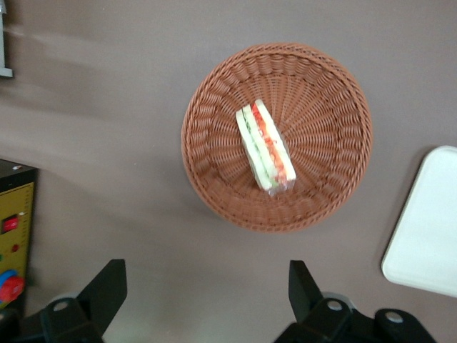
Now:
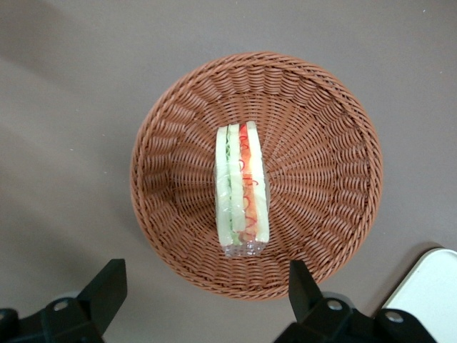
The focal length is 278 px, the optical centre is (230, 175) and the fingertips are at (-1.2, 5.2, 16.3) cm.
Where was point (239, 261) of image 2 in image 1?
[281, 206]
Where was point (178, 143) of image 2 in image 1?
[210, 133]
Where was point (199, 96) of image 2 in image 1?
[215, 94]
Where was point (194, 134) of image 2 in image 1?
[219, 123]
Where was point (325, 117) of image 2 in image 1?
[312, 77]
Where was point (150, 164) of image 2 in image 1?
[196, 154]
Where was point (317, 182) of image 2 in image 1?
[321, 128]
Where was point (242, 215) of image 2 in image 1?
[272, 166]
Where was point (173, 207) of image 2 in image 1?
[221, 181]
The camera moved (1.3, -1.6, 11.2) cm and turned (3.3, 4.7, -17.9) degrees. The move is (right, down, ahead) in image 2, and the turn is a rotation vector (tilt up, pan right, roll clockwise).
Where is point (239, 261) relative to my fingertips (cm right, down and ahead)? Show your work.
Match in image 1: (281, 206)
Lens distortion: small
With the camera's turn undone = (281, 206) rotated by (-3.3, -4.7, 17.9) degrees = (244, 232)
Parallax in y = 232 - 261 = -29 px
Pixels from centre = 232 - 175 = 57 px
Depth = (focal length * move down - pixels from centre * move ahead) / parallax = (278 * (-1.6) - 57 * 11.2) / (-29) = (-444.8 - 638.4) / (-29) = -1083.2 / (-29) = 37.4 cm
Right of the camera = (x - centre x) * depth / focal length = (239 - 230) * 37.4 / 278 = 1.2 cm
Down from the camera = (y - centre y) * depth / focal length = (261 - 175) * 37.4 / 278 = 11.6 cm
Offset = (right, down, depth) - fingertips = (1.2, 11.6, 37.4) - (-1.2, 5.2, 16.3) = (2.4, 6.4, 21.1) cm
Between the fingers? no
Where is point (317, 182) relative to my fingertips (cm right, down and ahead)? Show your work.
Match in image 1: (321, 128)
Lens distortion: small
With the camera's turn undone = (321, 128) rotated by (-3.3, -4.7, 17.9) degrees = (304, 171)
Parallax in x = 304 - 317 = -13 px
Pixels from centre = 304 - 230 = 74 px
Depth = (focal length * move right - pixels from centre * move ahead) / parallax = (278 * 1.3 - 74 * 11.2) / (-13) = (361.4 - 828.8) / (-13) = -467.4 / (-13) = 36.0 cm
Right of the camera = (x - centre x) * depth / focal length = (317 - 230) * 36.0 / 278 = 11.3 cm
Down from the camera = (y - centre y) * depth / focal length = (182 - 175) * 36.0 / 278 = 0.9 cm
Offset = (right, down, depth) - fingertips = (11.3, 0.9, 36.0) - (-1.2, 5.2, 16.3) = (12.5, -4.3, 19.7) cm
Between the fingers? no
